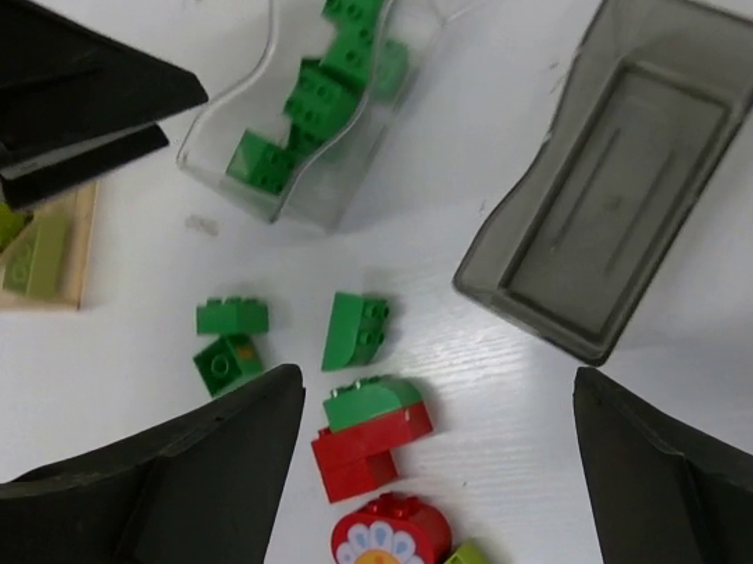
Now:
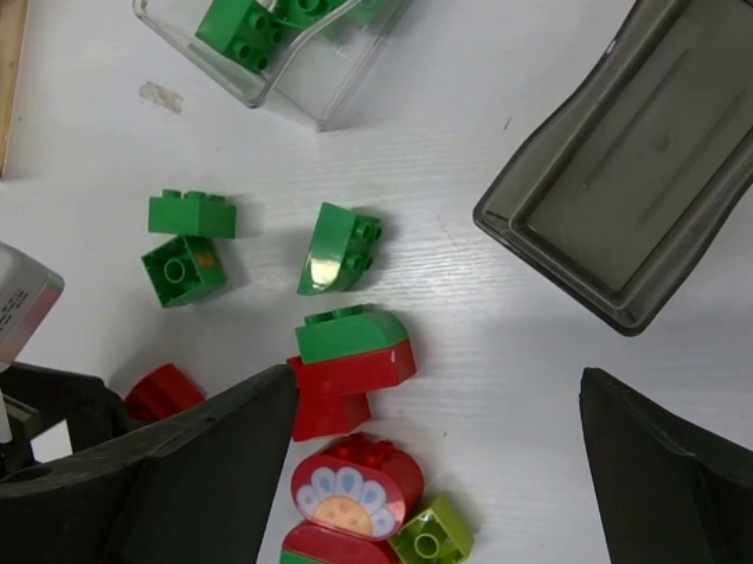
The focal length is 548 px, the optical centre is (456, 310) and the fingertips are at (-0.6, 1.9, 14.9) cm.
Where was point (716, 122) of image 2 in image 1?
[655, 181]
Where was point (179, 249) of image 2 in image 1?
[223, 347]
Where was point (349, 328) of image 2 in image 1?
[366, 394]
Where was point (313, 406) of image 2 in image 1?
[343, 468]
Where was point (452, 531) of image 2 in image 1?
out of view
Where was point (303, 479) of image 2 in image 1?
[341, 537]
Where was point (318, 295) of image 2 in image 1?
[340, 370]
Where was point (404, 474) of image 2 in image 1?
[431, 524]
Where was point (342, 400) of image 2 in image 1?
[368, 460]
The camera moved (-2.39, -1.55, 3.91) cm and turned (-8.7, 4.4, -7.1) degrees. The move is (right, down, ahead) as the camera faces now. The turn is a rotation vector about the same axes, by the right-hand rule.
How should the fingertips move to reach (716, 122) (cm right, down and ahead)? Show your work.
In image 1: (655, 181)
Lens distortion: small
Without the rotation = (655, 181) rotated by (8.7, -4.4, 7.1) degrees = (636, 118)
Disparity in x = 636 - 716 = -80 px
Pixels from centre = 636 - 456 = 180 px
Depth = (focal length × move right - pixels from centre × move ahead) / disparity = (548 × (-2.39) - 180 × 3.91) / (-80) = (-1309.72 - 703.8) / (-80) = -2013.52 / (-80) = 25.2 cm
Right of the camera = (x - centre x) × depth / focal length = (716 - 456) × 25.2 / 548 = 12.0 cm
Down from the camera = (y - centre y) × depth / focal length = (122 - 310) × 25.2 / 548 = -8.6 cm
Offset = (right, down, depth) - fingertips = (12.0, -8.6, 25.2) - (-0.6, 1.9, 14.9) = (12.6, -10.5, 10.3) cm
Between the fingers? no
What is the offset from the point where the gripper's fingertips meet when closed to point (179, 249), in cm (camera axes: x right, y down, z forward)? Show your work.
In image 1: (223, 347)
Lens distortion: small
Without the rotation = (223, 347) rotated by (8.7, -4.4, 7.1) degrees = (172, 231)
Disparity in y = 231 - 249 = -18 px
Pixels from centre = 231 - 310 = -79 px
Depth = (focal length × move down - pixels from centre × move ahead) / disparity = (548 × (-1.55) - (-79) × 3.91) / (-18) = (-849.4 - (-308.89)) / (-18) = -540.51 / (-18) = 30.0 cm
Right of the camera = (x - centre x) × depth / focal length = (179 - 456) × 30.0 / 548 = -15.2 cm
Down from the camera = (y - centre y) × depth / focal length = (249 - 310) × 30.0 / 548 = -3.3 cm
Offset = (right, down, depth) - fingertips = (-15.2, -3.3, 30.0) - (-0.6, 1.9, 14.9) = (-14.6, -5.2, 15.1) cm
Between the fingers? no
